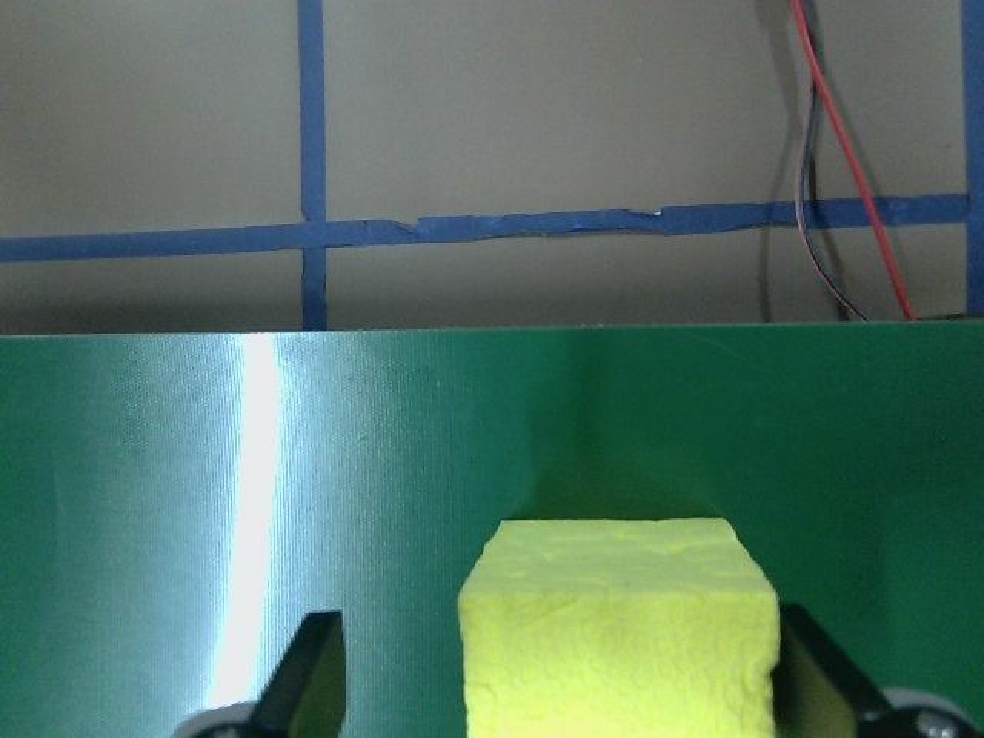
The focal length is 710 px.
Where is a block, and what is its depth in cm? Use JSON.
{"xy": [615, 631], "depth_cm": 13.8}
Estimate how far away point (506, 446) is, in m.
0.195
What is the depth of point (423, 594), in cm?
19.9
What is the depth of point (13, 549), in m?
0.219
